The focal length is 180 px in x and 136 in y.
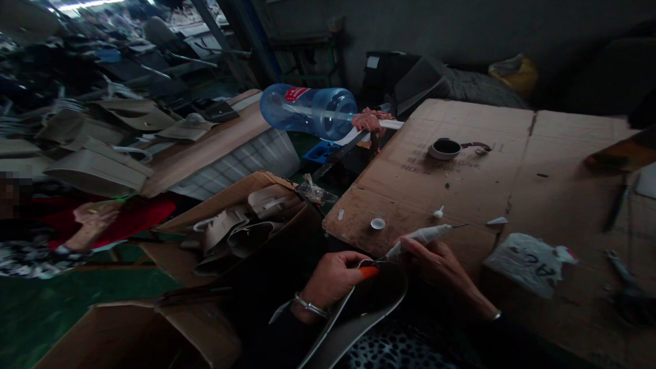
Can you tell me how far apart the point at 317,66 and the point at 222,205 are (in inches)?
64.81

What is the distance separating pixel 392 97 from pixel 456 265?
1.138m

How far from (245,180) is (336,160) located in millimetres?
662

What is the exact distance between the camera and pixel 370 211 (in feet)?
1.366

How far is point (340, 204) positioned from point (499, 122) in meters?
0.586

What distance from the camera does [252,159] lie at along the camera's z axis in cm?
105.3

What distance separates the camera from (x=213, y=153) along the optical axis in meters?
0.878

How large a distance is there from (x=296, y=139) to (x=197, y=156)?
3.454 ft

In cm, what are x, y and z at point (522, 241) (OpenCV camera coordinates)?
(32.8, 12.7, 27.3)

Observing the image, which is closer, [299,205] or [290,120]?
[290,120]

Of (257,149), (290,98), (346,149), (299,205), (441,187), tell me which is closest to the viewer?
(441,187)

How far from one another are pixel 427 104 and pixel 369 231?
2.073 ft

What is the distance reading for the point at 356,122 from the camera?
66.8 centimetres

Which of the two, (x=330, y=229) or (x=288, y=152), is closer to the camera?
(x=330, y=229)

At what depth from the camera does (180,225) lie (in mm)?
979

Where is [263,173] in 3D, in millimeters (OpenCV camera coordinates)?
(-361, -77, 1033)

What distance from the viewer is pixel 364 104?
1.602m

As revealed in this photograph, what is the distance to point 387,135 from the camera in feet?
2.427

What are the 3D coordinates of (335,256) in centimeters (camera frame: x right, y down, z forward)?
(1.4, 16.1, 29.5)

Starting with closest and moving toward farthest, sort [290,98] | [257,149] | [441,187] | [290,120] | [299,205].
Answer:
[441,187], [290,98], [290,120], [299,205], [257,149]

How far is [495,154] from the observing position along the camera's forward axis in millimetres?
435

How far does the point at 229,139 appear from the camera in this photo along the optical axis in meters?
0.942
